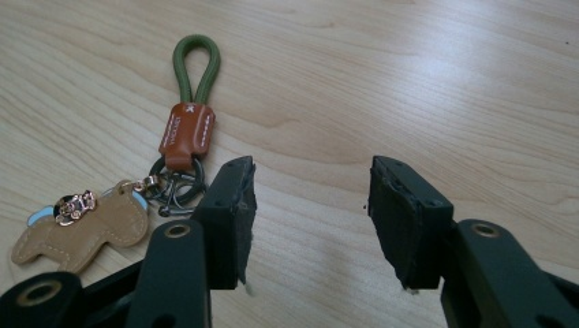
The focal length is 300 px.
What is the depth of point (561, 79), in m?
0.202
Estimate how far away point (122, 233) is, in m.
0.135
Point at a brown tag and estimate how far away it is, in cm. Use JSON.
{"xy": [186, 140], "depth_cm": 15.2}
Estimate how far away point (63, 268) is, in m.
0.127
